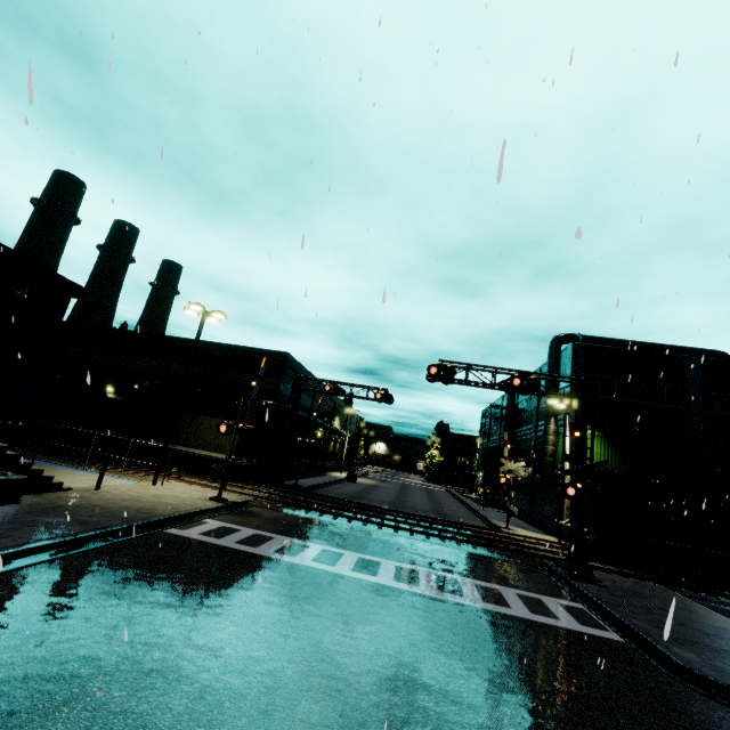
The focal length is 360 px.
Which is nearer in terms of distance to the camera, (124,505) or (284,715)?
(284,715)

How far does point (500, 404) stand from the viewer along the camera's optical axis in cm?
5388

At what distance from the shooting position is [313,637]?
741cm

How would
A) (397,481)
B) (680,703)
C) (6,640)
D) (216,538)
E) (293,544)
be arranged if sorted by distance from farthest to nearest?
(397,481) > (293,544) > (216,538) > (680,703) > (6,640)

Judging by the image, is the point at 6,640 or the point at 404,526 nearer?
the point at 6,640

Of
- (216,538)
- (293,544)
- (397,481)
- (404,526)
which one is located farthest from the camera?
(397,481)

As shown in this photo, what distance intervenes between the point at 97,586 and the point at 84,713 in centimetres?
398

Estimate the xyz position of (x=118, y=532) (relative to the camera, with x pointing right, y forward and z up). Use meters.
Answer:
(-7.52, 11.12, -5.09)

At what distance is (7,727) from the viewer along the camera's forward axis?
4.21 metres

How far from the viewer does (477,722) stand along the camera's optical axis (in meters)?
5.75

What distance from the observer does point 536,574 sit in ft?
52.7

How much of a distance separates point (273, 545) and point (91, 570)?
5.81 m

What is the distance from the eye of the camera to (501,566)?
16.4 meters

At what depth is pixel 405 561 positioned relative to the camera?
14.2 m

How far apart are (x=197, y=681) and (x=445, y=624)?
6066mm

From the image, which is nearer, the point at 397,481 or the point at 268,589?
the point at 268,589

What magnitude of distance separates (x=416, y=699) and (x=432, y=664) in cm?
132

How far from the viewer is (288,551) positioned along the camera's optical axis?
505 inches

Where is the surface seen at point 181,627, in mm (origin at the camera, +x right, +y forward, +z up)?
(-3452, 6883, -4958)

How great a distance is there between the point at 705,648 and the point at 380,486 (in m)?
40.5

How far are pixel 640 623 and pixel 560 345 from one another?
74.5ft

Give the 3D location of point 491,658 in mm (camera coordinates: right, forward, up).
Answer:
(2711, 7852, -6318)

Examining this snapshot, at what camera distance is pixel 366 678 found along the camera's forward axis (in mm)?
6371
